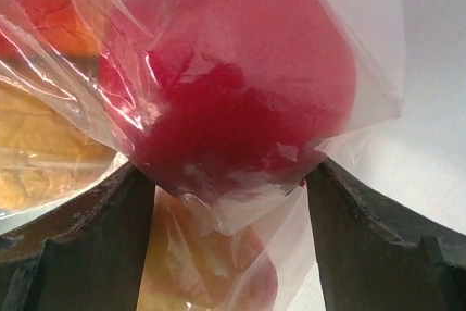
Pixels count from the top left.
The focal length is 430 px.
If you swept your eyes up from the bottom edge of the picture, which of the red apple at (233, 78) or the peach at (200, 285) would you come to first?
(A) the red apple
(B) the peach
(B)
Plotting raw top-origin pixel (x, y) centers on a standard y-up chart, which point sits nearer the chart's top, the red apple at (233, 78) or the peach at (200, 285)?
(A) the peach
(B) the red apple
(A)
